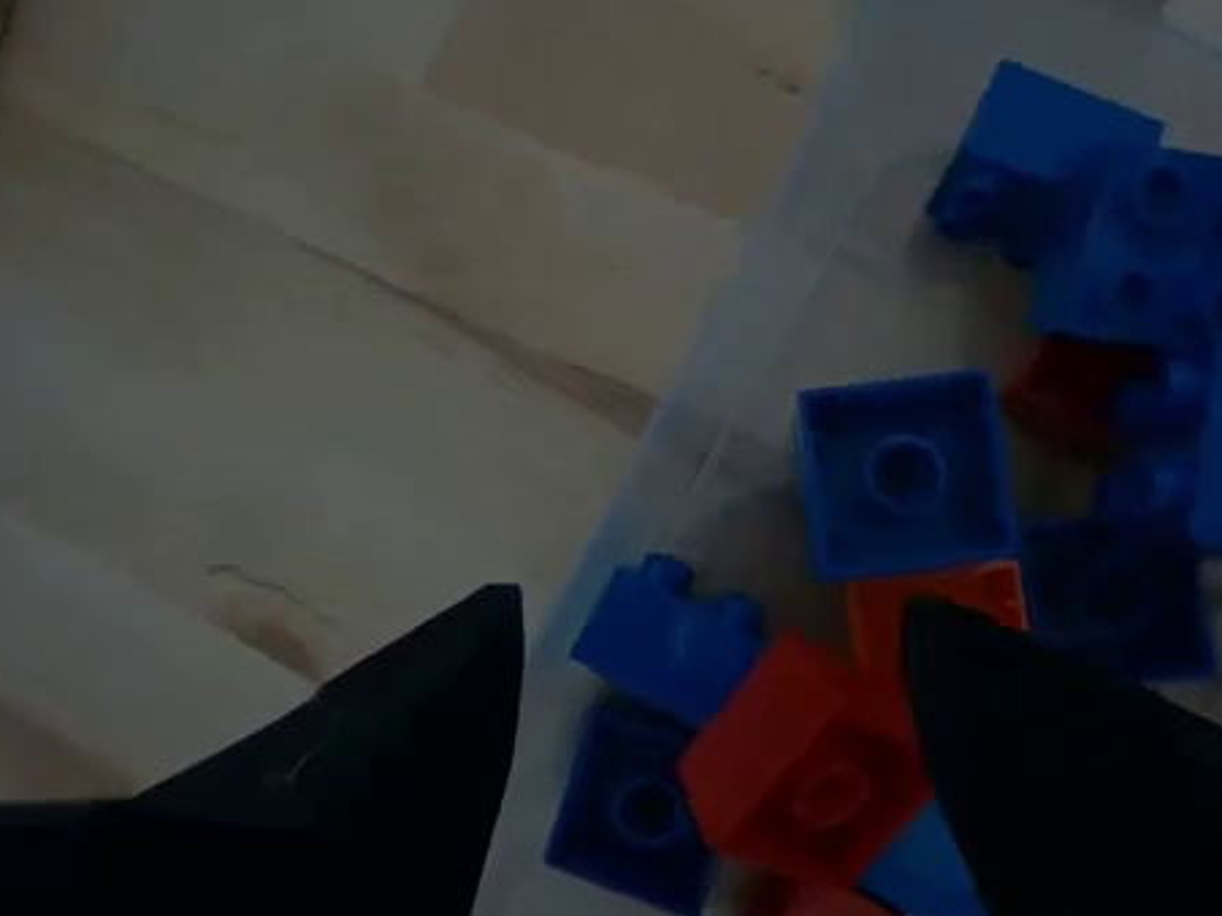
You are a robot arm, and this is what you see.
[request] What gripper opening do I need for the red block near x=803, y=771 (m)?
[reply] 0.034
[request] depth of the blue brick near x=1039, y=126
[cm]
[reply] 16.3
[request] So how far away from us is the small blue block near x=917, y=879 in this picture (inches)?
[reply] 5.9
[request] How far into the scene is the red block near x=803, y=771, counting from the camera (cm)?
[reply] 13.8
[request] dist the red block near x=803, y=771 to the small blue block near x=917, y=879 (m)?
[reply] 0.034
